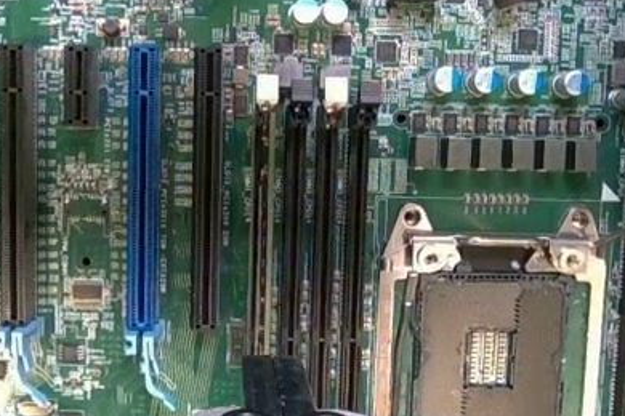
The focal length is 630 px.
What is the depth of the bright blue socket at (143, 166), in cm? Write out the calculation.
Physical span ≈ 9.1 cm
Endpoints: (142, 335), (145, 44)
Span in the image = √((145 - 142)² + (335 - 44)²) = 291 px
Distance = focal length × physical span / span in the image = 630 × 9.1 / 291 = 19.7 cm
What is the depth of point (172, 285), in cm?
20.9
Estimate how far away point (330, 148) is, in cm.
20.1
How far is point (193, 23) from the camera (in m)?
0.203
